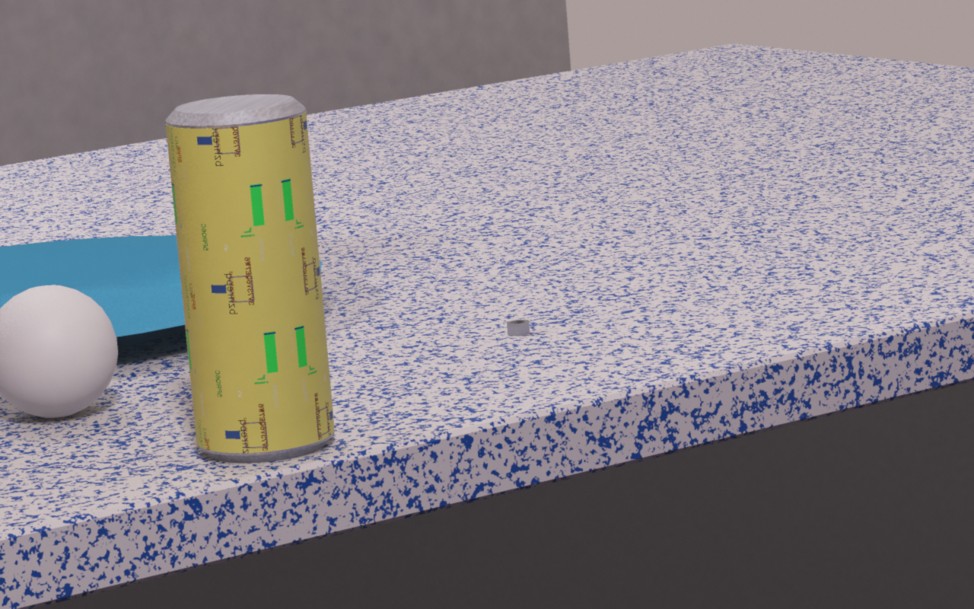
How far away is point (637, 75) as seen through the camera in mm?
2281

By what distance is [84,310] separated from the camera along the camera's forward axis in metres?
1.400

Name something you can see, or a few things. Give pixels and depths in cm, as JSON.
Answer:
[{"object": "nut", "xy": [518, 327], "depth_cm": 150.2}, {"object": "can", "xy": [250, 277], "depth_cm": 129.6}]

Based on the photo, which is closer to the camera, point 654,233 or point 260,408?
point 260,408

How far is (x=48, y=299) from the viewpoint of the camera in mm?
1398

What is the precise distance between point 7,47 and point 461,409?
4308 mm

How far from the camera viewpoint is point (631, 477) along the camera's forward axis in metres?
5.048

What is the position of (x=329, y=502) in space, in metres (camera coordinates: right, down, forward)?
(-0.059, 0.075, 1.312)

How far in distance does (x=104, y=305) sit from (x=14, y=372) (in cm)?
23.3

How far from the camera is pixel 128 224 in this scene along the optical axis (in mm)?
1864

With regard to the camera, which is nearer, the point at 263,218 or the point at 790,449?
the point at 263,218

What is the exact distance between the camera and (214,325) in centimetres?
130.3

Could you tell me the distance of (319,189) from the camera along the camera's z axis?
1930 millimetres

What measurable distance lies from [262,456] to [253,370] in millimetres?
34

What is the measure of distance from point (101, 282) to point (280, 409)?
0.393m

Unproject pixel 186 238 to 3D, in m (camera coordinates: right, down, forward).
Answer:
(-0.113, -0.025, 1.304)

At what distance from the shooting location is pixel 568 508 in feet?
16.100

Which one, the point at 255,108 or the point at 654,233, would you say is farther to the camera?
the point at 654,233
